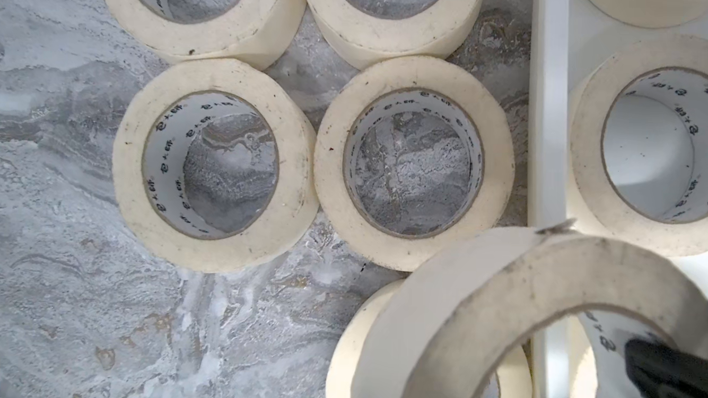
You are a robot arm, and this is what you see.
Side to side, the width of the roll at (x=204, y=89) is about 12 cm.
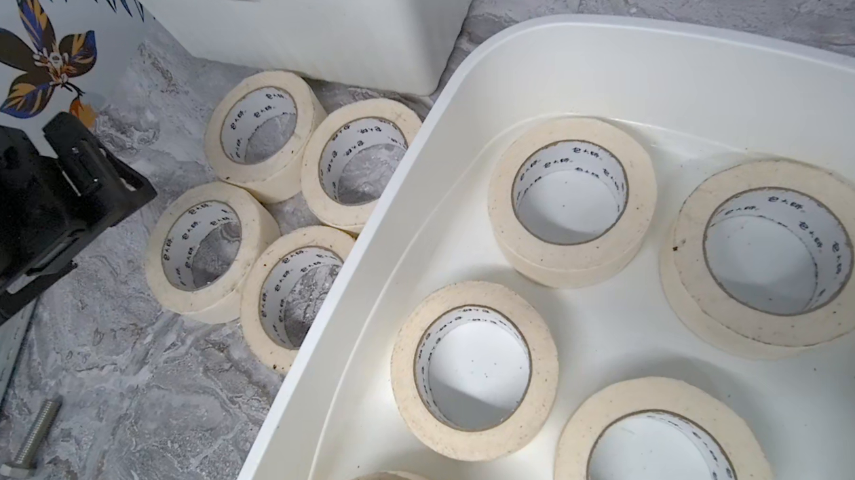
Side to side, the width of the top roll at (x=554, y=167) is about 12 cm.
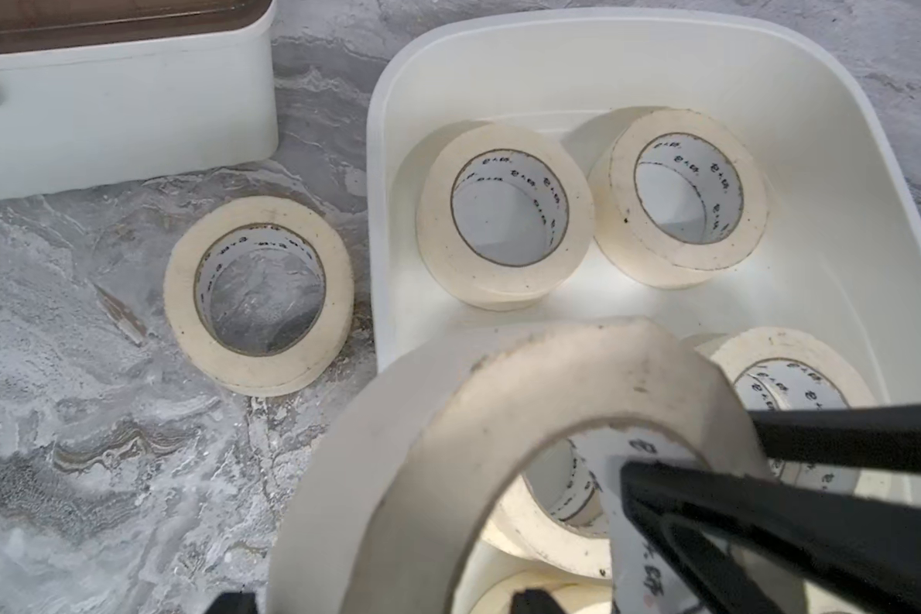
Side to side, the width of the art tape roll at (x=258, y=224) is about 12 cm.
